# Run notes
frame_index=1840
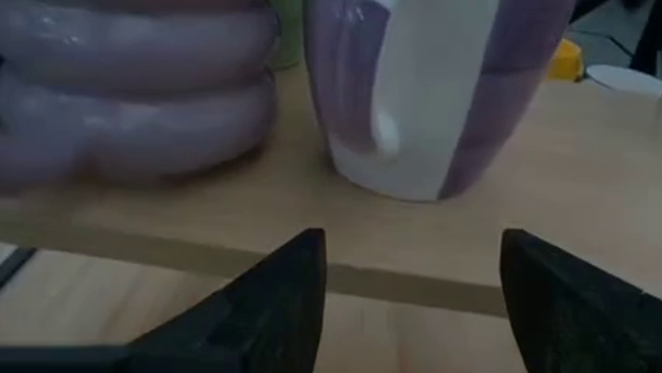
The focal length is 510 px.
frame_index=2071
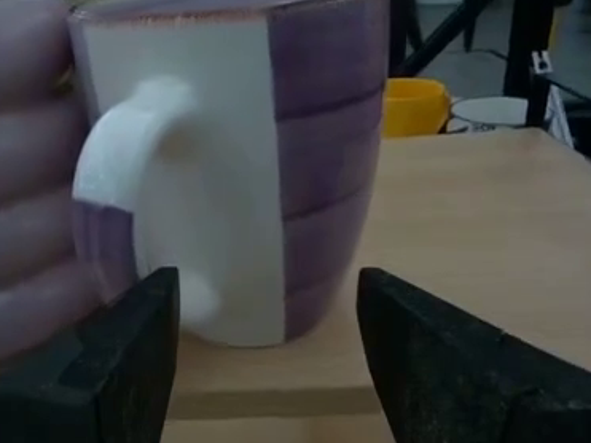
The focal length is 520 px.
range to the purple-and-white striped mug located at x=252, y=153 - 11.8 centimeters
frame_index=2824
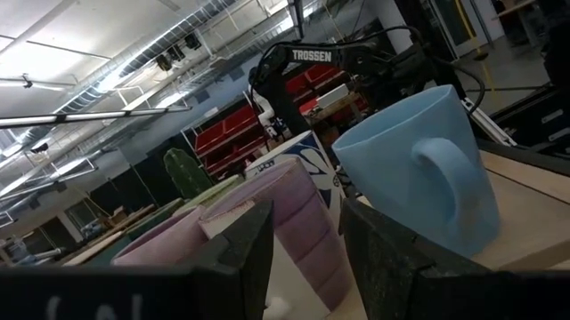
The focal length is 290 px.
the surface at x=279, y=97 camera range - 70.6 centimeters
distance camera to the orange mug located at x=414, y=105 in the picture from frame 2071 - 58.8 centimeters
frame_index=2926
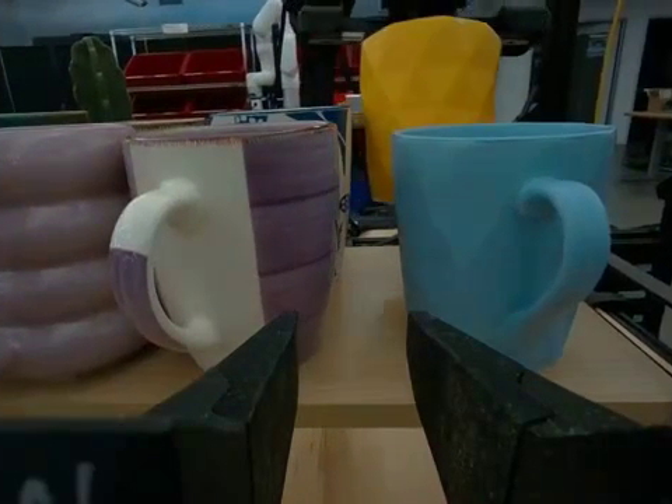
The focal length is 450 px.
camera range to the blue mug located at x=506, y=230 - 16.2 centimeters
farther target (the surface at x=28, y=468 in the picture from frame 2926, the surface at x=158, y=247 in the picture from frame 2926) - the surface at x=158, y=247 in the picture from frame 2926
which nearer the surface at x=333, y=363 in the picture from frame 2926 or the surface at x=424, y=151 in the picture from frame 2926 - the surface at x=424, y=151 in the picture from frame 2926
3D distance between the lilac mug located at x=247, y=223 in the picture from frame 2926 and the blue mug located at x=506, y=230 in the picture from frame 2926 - 9.1 centimeters
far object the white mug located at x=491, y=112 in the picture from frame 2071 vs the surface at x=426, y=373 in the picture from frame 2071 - the white mug located at x=491, y=112 in the picture from frame 2071
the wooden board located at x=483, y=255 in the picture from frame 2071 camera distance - 21.0 centimeters
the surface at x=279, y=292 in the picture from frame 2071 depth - 14.6 centimeters
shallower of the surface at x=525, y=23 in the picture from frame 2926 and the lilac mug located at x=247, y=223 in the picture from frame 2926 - the lilac mug located at x=247, y=223 in the picture from frame 2926
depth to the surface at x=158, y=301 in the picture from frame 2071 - 8.4 centimeters
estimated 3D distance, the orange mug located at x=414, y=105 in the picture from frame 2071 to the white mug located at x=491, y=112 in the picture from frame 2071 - 12.4 centimeters
